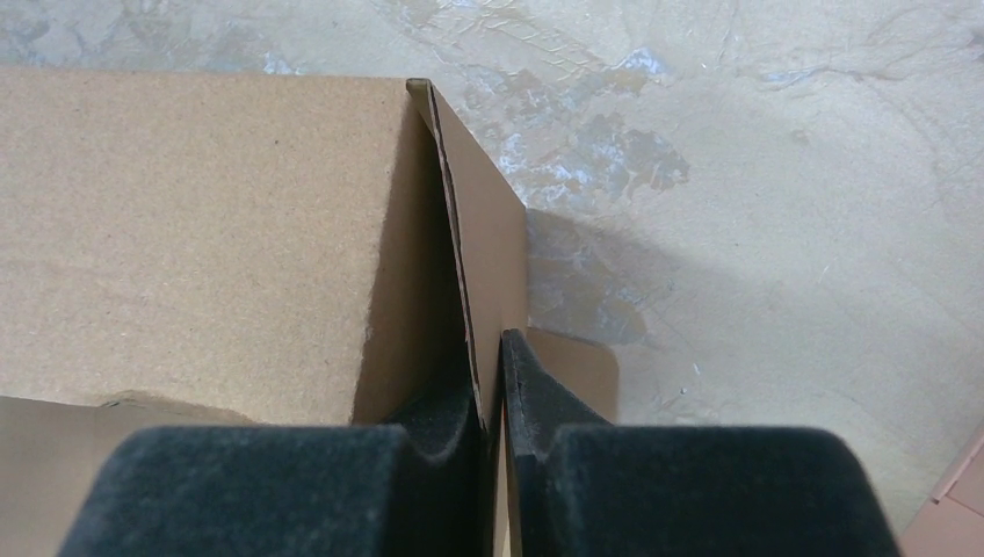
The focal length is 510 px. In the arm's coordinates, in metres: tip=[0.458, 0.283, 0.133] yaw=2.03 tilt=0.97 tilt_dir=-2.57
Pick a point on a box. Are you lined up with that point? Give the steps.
Box: pixel (265, 223)
Going straight down, the gripper lands at: (536, 328)
Offset right in the picture ≈ -0.026 m
Offset up in the picture ≈ 0.022 m
Picture right, in the arm's axes = (cos(yaw), sin(yaw)) = (cos(2.03), sin(2.03)) = (-0.443, 0.896)
Picture up, in the arm's axes = (-sin(yaw), cos(yaw)) = (-0.896, -0.443)
Move = offset right × picture right + offset up × picture up = -0.026 × (-0.443, 0.896) + 0.022 × (-0.896, -0.443) = (-0.008, -0.033) m
New position = tip + move = (0.458, 0.283) + (-0.008, -0.033) = (0.450, 0.250) m
Length of the move = √((-0.008)² + (-0.033)²) = 0.034 m
Lined up (within 0.02 m)? 0.034 ≥ 0.02, so no
